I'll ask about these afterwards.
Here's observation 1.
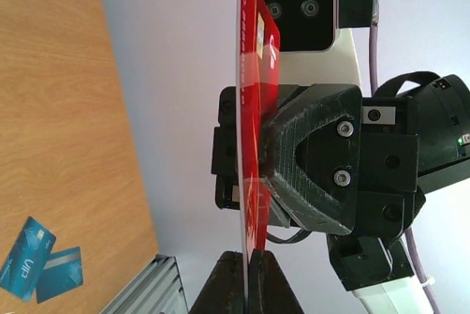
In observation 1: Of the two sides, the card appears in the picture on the left.
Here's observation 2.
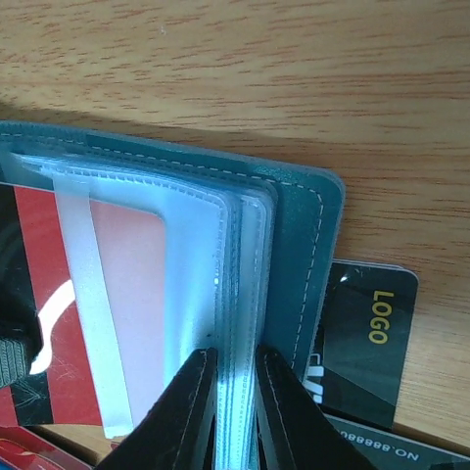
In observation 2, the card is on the right.
